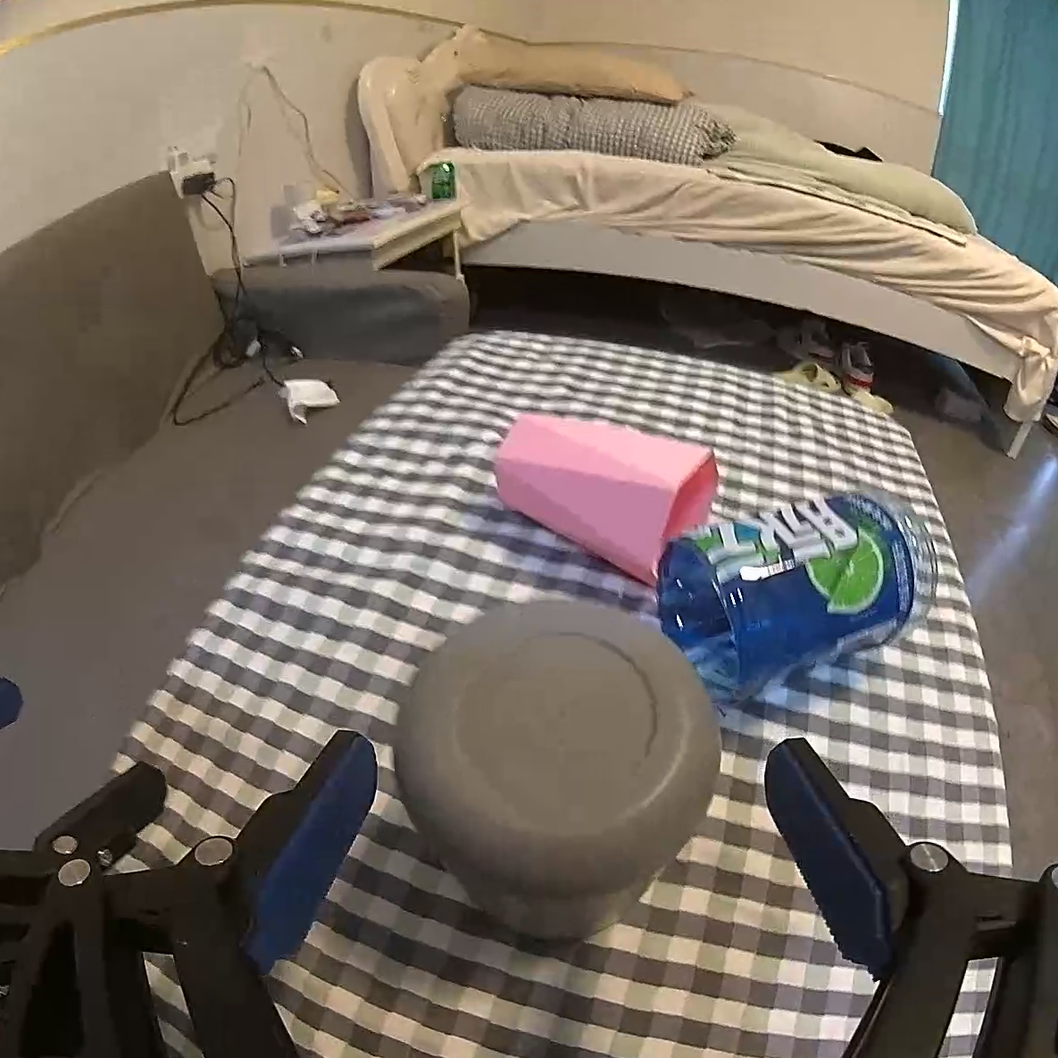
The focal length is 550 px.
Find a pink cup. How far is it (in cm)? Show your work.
Position in the image: (604, 493)
Edge pixels: (572, 541), (635, 429)
Span in pixels = √((635 − 572)² + (541 − 429)²) = 129 px
True span ≈ 5.9 cm
Depth = focal length × true span ÷ span in pixels = 550 × 5.9 ÷ 129 = 25.2 cm
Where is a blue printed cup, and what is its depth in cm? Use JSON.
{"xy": [797, 592], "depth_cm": 18.0}
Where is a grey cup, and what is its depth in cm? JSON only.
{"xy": [561, 762], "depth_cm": 9.9}
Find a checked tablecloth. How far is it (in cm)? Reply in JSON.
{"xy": [413, 488], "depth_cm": 30.1}
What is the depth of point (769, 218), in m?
1.144
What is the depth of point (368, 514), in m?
0.287
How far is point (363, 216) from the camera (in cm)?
103.6
